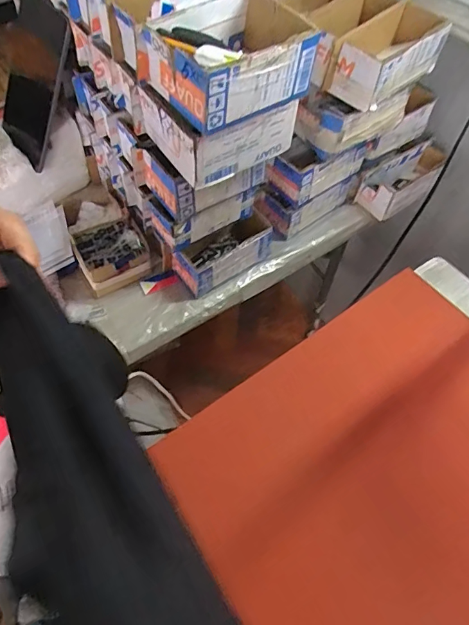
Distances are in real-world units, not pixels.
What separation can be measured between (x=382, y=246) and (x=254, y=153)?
0.710 meters

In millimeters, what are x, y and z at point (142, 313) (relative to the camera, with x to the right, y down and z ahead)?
(-150, 1, 736)

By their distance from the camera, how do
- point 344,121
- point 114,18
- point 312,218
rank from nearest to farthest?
point 114,18, point 344,121, point 312,218

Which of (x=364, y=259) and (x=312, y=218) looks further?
(x=364, y=259)

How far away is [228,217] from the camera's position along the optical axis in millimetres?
702

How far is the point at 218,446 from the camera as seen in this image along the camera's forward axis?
0.495 meters

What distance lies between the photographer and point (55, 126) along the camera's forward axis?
29.57 inches

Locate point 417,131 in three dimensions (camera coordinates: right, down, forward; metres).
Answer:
(0.346, -0.343, 0.848)

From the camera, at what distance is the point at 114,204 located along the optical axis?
815 millimetres

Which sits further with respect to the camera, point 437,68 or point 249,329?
point 249,329

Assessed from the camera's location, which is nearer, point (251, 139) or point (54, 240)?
point (251, 139)

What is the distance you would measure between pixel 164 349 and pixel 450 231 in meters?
0.957

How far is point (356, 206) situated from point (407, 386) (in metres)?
0.456

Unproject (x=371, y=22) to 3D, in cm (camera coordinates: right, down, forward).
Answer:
(19.5, -41.1, 62.2)

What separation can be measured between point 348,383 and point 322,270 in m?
0.732

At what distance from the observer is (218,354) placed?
5.150 feet

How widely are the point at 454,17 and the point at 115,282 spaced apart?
2.316 ft

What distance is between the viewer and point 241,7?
52.4cm

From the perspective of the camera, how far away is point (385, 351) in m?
0.561

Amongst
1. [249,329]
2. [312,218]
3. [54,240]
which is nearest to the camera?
[54,240]

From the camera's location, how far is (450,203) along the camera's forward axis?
3.136 ft

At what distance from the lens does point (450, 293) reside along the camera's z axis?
2.115 ft

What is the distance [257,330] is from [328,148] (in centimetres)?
95.1
